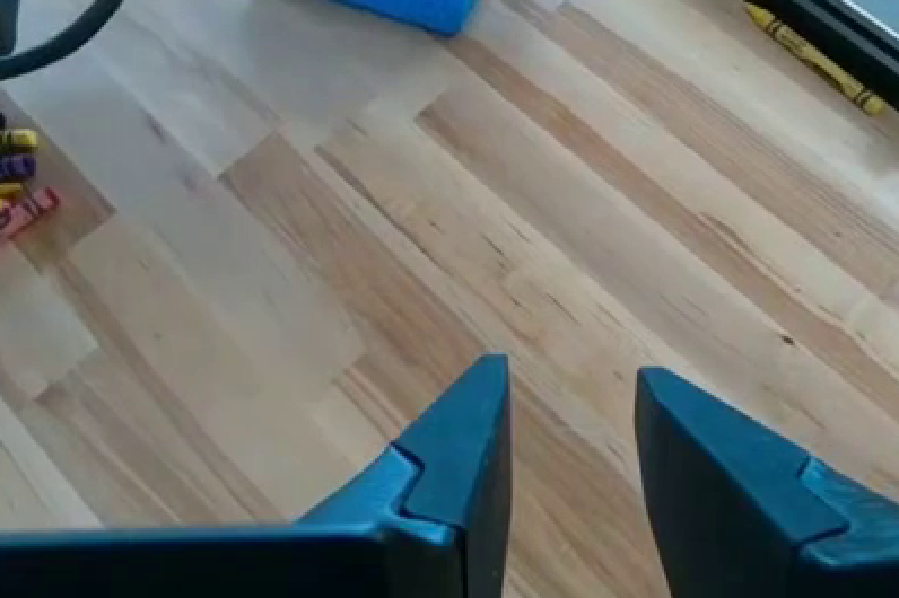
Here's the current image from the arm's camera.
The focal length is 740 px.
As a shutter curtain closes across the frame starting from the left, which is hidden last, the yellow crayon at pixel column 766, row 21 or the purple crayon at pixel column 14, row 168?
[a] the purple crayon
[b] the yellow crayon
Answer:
[b]
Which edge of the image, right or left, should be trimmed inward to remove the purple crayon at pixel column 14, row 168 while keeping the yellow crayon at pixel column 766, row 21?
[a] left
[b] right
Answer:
[a]
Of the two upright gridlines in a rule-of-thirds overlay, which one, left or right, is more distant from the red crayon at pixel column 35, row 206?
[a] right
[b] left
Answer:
[a]
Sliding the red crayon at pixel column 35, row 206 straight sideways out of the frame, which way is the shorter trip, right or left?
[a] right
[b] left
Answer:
[b]
